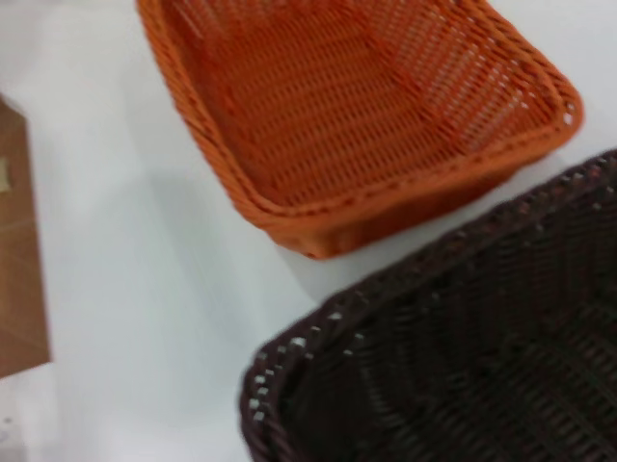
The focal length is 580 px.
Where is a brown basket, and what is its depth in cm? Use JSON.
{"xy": [463, 356], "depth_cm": 30.7}
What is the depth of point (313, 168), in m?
0.39
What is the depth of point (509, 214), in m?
0.28
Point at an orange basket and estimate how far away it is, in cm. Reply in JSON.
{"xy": [357, 106], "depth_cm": 42.6}
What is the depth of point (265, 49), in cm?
46.3
